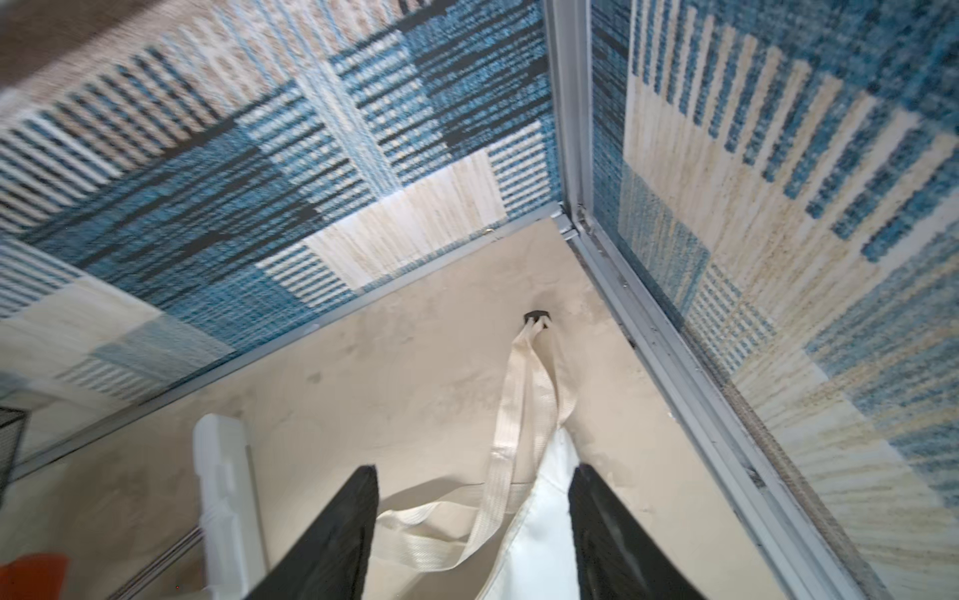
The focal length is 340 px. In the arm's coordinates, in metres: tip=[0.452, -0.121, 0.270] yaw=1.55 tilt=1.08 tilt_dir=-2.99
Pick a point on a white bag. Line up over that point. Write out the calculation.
White bag: at (534, 569)
Where the gripper would land: (560, 523)
Gap right in the image: about -0.024 m
Gap up in the image: about -0.030 m
Image right, in the arm's axes = (cos(yaw), sin(yaw)) = (cos(1.55), sin(1.55)) = (0.021, 1.000)
Image up, in the arm's axes = (-sin(yaw), cos(yaw)) = (-1.000, 0.021)
Move = gap right * image right + gap up * image up = -0.024 * (0.021, 1.000) + (-0.030) * (-1.000, 0.021) = (0.029, -0.025) m
Goal = tip + move = (0.452, -0.121) + (0.029, -0.025) = (0.481, -0.146) m
Distance to move = sqrt(0.029^2 + (-0.025)^2) = 0.038 m
Lined up before the move (within 0.02 m)? 0.038 >= 0.02, so no
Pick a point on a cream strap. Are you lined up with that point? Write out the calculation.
Cream strap: at (407, 542)
Where the gripper would land: (560, 523)
Gap right in the image: about -0.149 m
Gap up in the image: about -0.015 m
Image right, in the arm's axes = (cos(yaw), sin(yaw)) = (cos(1.55), sin(1.55)) = (0.021, 1.000)
Image up, in the arm's axes = (-sin(yaw), cos(yaw)) = (-1.000, 0.021)
Move = gap right * image right + gap up * image up = -0.149 * (0.021, 1.000) + (-0.015) * (-1.000, 0.021) = (0.012, -0.149) m
Goal = tip + move = (0.452, -0.121) + (0.012, -0.149) = (0.464, -0.270) m
Distance to move = sqrt(0.012^2 + (-0.149)^2) = 0.149 m
Lined up (within 0.02 m)? 0.149 >= 0.02, so no
